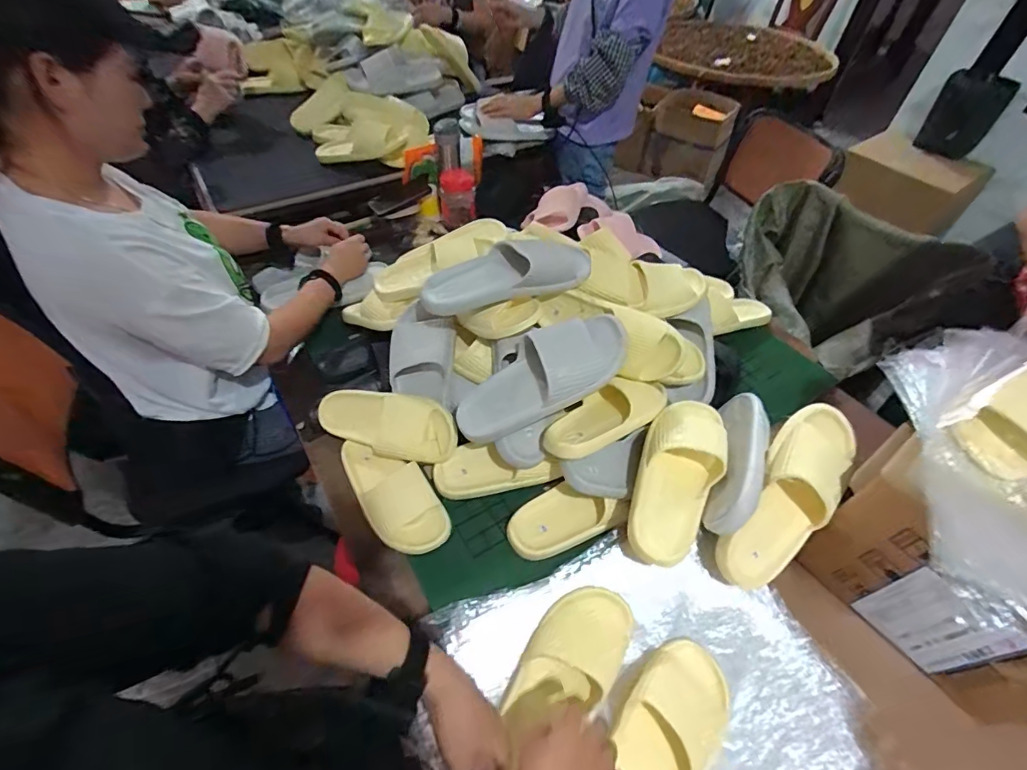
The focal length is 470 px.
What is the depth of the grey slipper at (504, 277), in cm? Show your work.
Edges: (419, 296), (590, 258)
True span across the view ≈ 27.8 cm
Span in the image = √((590 − 419)² + (296 − 258)²) = 175 px
Depth = focal length × true span / span in the image = 470 × 27.8 / 175 = 74.7 cm
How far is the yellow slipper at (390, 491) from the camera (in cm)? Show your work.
Edges: (351, 441), (419, 555)
True span across the view ≈ 20.7 cm
Span in the image = √((419 − 351)² + (555 − 441)²) = 133 px
Depth = focal length × true span / span in the image = 470 × 20.7 / 133 = 73.2 cm
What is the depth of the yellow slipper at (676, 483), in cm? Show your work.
Edges: (697, 402), (659, 566)
True span across the view ≈ 23.8 cm
Span in the image = √((697 − 659)² + (566 − 402)²) = 168 px
Depth = focal length × true span / span in the image = 470 × 23.8 / 168 = 66.6 cm
